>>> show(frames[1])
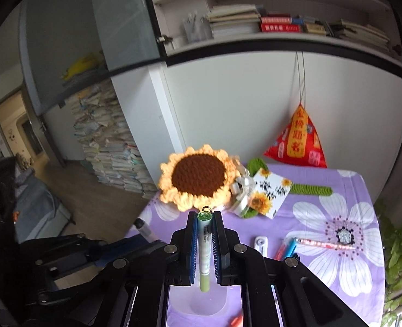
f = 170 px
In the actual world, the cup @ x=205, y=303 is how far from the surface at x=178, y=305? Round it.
5 centimeters
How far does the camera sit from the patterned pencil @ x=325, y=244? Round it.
22 centimeters
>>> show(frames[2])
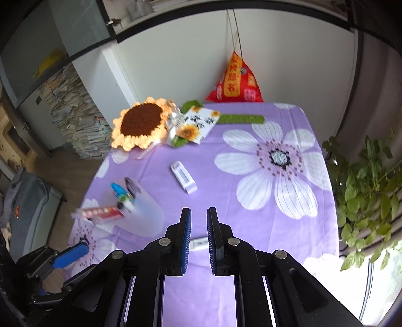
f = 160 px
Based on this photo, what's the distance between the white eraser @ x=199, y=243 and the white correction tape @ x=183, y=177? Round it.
13 centimeters
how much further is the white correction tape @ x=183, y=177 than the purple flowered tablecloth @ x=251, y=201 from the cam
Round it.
5 centimeters
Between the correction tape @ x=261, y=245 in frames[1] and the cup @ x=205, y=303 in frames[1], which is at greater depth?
the correction tape
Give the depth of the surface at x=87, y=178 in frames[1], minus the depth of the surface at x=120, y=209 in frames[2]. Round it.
157 centimeters
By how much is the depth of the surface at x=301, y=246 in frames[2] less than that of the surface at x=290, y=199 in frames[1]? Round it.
15 centimeters
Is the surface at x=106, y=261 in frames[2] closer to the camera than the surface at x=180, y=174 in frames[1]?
yes
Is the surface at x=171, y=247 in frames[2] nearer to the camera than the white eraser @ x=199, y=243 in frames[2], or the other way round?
the surface at x=171, y=247 in frames[2]
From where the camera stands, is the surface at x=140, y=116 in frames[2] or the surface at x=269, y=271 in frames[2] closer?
the surface at x=269, y=271 in frames[2]
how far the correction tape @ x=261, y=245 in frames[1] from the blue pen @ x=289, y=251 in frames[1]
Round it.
6 centimeters
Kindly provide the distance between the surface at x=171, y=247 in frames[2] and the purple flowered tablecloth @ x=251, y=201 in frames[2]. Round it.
20 centimeters
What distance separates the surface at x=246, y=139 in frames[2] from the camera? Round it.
33 centimeters
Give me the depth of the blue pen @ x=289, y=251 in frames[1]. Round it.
24 centimeters
